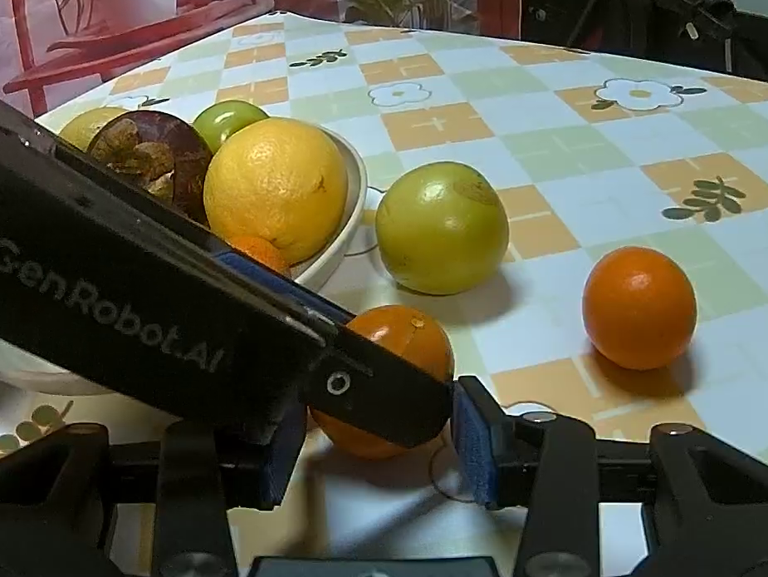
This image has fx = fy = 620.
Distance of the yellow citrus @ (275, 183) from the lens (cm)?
21.8 cm
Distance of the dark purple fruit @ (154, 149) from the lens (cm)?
22.9 cm
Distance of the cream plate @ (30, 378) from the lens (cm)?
17.9 cm
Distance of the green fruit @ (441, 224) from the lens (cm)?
20.2 cm
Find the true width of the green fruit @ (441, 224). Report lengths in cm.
4.5 cm
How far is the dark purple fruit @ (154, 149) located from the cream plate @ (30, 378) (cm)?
9.9 cm
